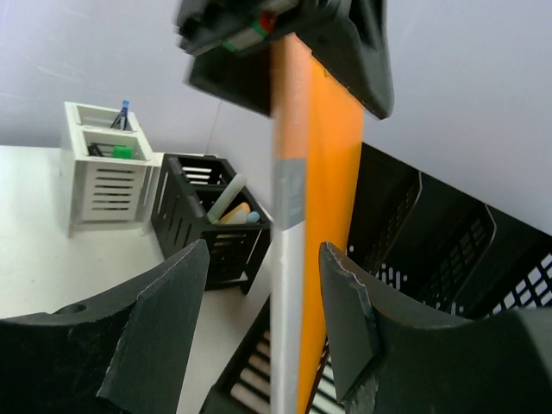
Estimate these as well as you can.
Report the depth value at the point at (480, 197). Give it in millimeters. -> About 435 millimeters.
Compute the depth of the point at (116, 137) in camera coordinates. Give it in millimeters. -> About 510 millimeters.
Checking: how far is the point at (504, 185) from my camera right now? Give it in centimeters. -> About 41.5 centimeters.
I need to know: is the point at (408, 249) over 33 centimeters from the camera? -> Yes.
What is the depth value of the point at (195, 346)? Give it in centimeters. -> About 41.3 centimeters.
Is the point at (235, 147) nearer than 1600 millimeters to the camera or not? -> Yes.
